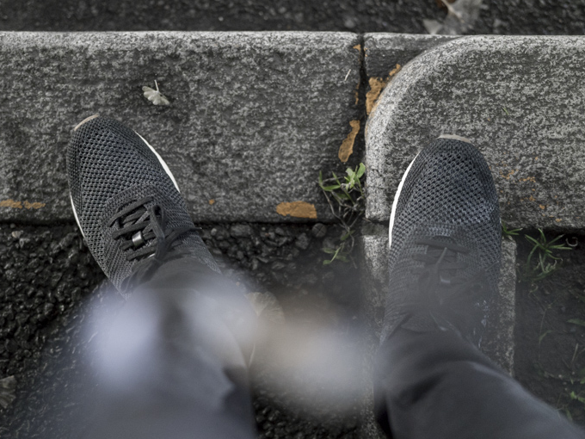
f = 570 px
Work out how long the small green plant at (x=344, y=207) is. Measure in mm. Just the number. 101
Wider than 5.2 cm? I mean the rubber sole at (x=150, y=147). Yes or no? yes
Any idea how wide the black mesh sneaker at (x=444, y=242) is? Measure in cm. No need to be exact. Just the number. 11
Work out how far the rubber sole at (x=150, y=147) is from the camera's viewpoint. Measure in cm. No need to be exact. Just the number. 61
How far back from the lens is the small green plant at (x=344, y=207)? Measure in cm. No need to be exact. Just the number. 62
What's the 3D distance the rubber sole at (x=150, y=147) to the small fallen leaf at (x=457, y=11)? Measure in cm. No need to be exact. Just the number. 41
